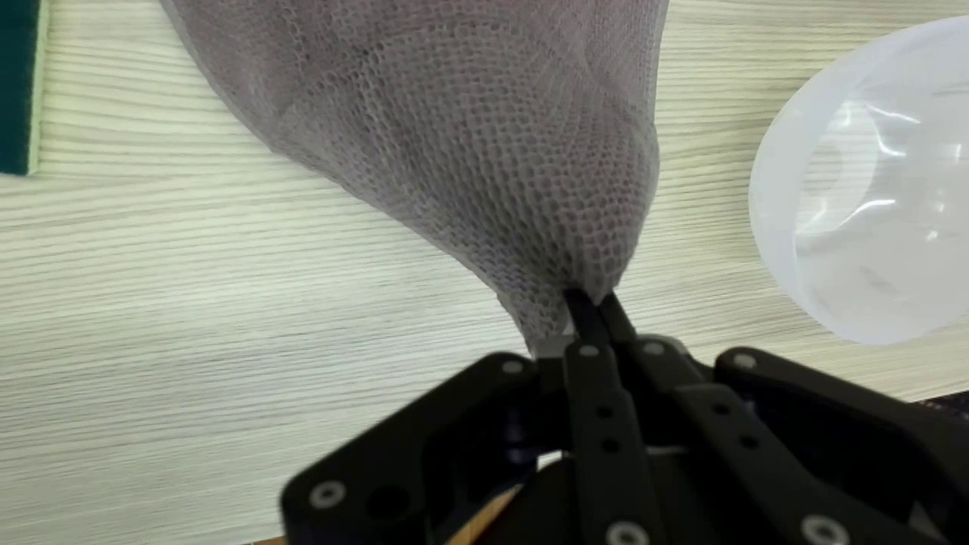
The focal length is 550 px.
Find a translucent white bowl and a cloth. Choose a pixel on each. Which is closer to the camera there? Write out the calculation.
Translucent white bowl: pixel (859, 179), depth: about 41.9 cm
Cloth: pixel (462, 104), depth: about 17.2 cm
Depths: 17.2 < 41.9
Closer to the camera: cloth
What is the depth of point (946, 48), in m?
0.333
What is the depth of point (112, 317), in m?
0.327
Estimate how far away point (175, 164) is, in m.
0.308
